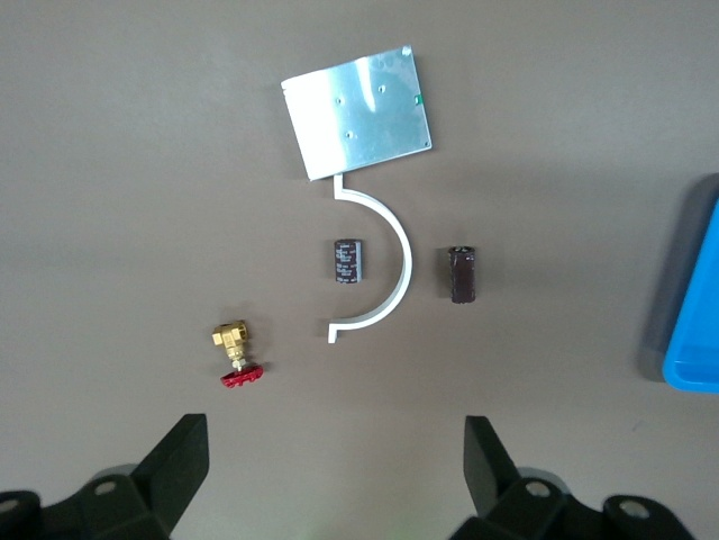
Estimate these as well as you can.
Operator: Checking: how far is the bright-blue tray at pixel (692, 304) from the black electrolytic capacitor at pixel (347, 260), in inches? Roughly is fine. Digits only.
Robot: 16
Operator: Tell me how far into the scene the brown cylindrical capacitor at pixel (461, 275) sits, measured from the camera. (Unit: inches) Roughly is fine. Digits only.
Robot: 19
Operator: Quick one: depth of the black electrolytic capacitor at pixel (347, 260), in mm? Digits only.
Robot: 488
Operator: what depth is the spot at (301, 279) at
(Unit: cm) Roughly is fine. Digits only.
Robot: 53
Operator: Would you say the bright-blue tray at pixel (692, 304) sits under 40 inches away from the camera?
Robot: Yes.
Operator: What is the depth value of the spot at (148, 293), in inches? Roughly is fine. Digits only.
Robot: 21
